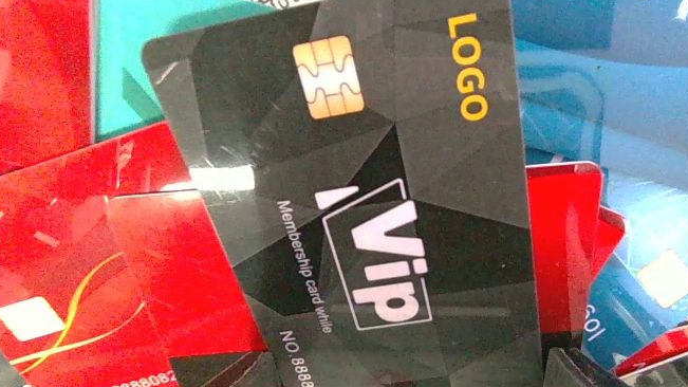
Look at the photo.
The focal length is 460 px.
Operator: From the camera's view, does the red VIP card at [49, 297] sit left or right of the gripper?
Robot: left
Operator: Should the large blue VIP card at [687, 52] go left or right if it is to be horizontally centred in this photo?
Robot: left
Operator: If the robot picked up the black VIP card at [338, 99], which horizontal direction would it need to carry it to reach the large blue VIP card at [687, 52]?
Robot: right
Operator: Down or up in the image: which way moves the gripper away from the red VIP card at [49, 297]?
Robot: down
Operator: Is 20 millimeters of forward travel too little to carry the fingertips to the point where they line up with the large blue VIP card at [687, 52]? (Y/N)
Robot: N
Operator: To head to the large blue VIP card at [687, 52], should the red VIP card at [49, 297] move down or up in the image?
Robot: up
